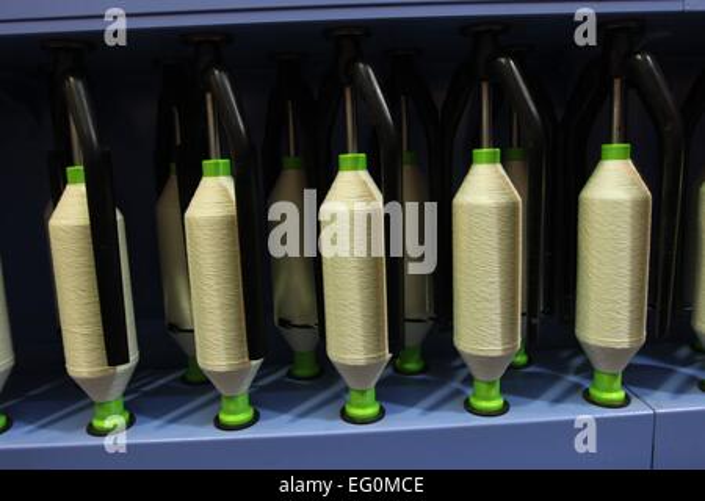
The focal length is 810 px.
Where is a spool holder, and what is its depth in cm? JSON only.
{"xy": [386, 140], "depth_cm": 84.4}
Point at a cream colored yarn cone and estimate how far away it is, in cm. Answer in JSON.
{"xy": [613, 270], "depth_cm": 86.7}
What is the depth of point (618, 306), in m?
0.873
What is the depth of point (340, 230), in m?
0.843
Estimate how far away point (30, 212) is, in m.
1.065
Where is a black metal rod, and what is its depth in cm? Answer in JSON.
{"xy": [389, 190], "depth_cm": 85.6}
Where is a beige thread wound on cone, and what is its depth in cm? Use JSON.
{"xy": [216, 276], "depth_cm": 85.7}
